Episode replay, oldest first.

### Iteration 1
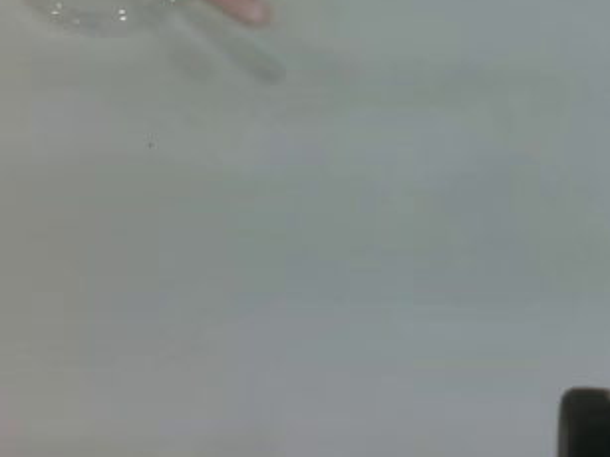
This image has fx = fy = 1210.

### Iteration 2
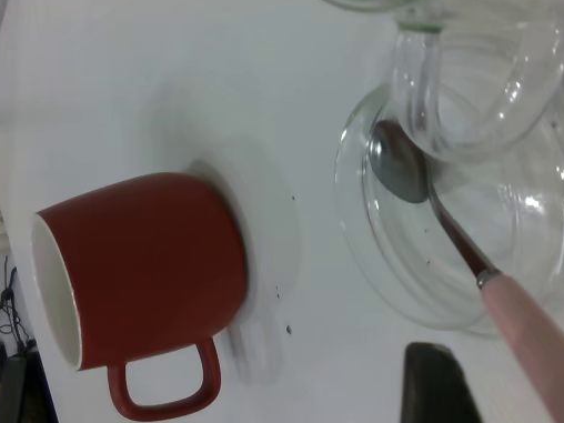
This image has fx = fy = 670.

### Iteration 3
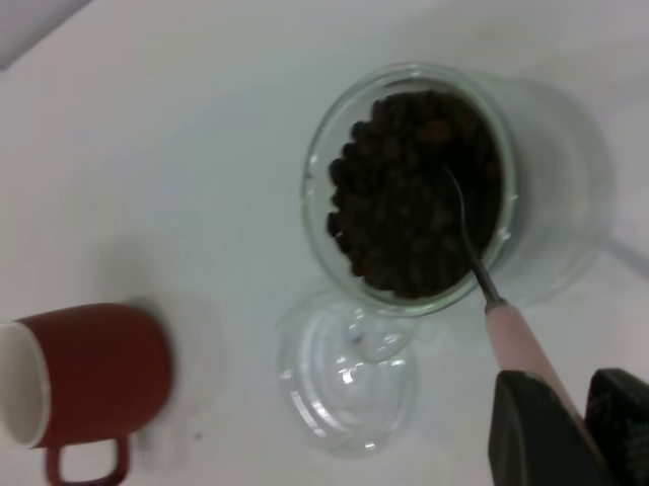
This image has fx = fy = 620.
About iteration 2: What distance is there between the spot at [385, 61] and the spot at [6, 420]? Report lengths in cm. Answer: about 130.8 centimeters
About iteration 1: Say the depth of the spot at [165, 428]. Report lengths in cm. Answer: about 46.2 centimeters
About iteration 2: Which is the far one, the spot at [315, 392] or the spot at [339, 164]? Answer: the spot at [315, 392]
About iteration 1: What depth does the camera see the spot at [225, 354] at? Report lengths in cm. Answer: about 47.2 centimeters
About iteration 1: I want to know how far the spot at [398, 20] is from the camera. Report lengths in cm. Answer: about 53.3 centimeters
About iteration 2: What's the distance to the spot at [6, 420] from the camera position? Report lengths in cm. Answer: about 131.1 centimeters
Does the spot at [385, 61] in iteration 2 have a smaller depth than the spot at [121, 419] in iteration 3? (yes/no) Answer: yes
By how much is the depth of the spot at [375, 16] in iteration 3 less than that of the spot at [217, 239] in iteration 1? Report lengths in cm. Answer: 18.0 centimeters
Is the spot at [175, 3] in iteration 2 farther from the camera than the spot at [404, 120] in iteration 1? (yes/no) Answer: no
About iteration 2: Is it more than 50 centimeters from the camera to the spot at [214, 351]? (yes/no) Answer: no
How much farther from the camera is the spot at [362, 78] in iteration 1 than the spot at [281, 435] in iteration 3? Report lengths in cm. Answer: 16.6 centimeters
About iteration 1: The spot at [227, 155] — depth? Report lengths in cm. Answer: about 50.8 centimeters
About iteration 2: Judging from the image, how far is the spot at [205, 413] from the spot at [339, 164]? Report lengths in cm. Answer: about 23.9 centimeters
